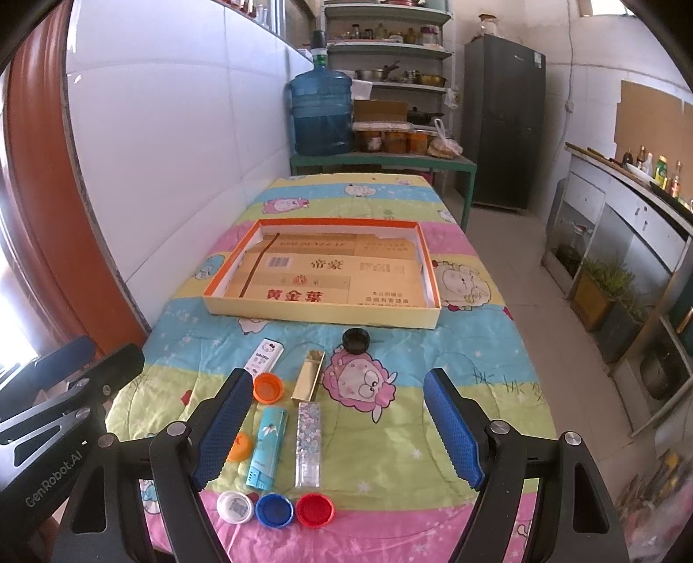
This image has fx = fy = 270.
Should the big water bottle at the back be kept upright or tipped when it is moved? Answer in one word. Upright
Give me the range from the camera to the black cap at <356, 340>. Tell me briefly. Approximately 295 mm.
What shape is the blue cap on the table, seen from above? Round
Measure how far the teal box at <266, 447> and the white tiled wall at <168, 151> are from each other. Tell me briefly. Best guess: 448 mm.
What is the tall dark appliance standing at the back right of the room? A refrigerator
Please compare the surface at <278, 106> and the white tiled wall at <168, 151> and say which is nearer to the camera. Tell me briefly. That's the white tiled wall at <168, 151>.
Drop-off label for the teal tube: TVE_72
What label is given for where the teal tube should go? The teal tube should go to the place labelled TVE_72.
